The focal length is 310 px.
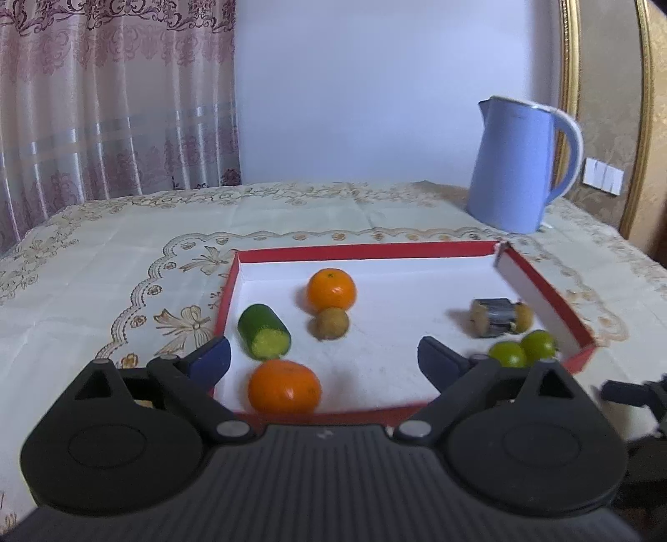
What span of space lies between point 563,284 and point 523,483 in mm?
409

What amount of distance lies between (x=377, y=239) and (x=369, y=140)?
2.618ft

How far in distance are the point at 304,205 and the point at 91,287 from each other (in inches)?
14.03

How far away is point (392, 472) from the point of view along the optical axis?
0.05m

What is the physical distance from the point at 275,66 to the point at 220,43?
0.28 m

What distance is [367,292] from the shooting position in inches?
12.13

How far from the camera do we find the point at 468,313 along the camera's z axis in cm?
28.3

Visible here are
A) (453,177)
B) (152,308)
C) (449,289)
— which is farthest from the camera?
(453,177)

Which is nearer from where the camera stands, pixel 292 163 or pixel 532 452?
pixel 532 452

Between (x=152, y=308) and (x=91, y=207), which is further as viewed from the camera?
(x=91, y=207)

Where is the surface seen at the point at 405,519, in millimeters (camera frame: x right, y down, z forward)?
(13, 41, 36)

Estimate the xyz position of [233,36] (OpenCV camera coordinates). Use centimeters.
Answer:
(-37.9, -94.4, 99.1)

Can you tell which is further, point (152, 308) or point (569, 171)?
point (569, 171)

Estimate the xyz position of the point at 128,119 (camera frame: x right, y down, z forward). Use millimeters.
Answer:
(-589, -435, 720)

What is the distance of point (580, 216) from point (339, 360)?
768 millimetres

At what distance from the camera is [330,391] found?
0.678ft

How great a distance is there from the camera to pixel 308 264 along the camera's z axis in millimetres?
323

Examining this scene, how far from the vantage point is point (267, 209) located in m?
0.50

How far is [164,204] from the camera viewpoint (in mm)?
520

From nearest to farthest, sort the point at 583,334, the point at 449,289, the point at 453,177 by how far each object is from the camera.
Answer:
the point at 583,334
the point at 449,289
the point at 453,177

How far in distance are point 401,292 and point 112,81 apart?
3.169 feet

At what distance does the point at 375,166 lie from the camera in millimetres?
1120

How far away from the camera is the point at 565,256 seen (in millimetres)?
398
